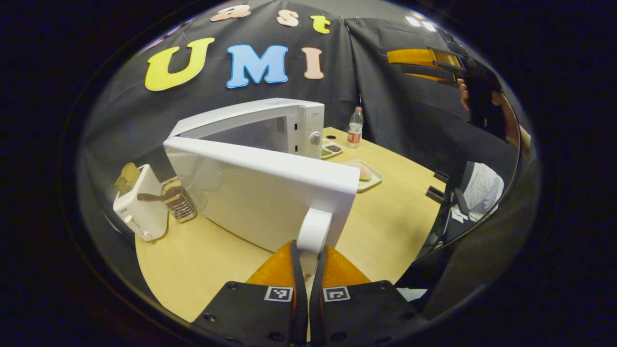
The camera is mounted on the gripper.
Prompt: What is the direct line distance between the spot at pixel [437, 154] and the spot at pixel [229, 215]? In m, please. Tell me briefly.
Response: Close to 1.198 metres.

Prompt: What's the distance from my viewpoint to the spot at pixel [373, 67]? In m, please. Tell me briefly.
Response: Close to 0.789 metres.

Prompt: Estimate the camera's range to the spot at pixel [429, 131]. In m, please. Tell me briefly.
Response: That's 0.761 metres.

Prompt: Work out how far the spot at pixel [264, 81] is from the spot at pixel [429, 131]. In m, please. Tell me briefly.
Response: My estimate is 1.087 metres.

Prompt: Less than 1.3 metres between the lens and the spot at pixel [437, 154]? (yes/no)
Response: Yes.

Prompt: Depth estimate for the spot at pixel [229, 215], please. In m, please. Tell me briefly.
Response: That's 0.237 metres.

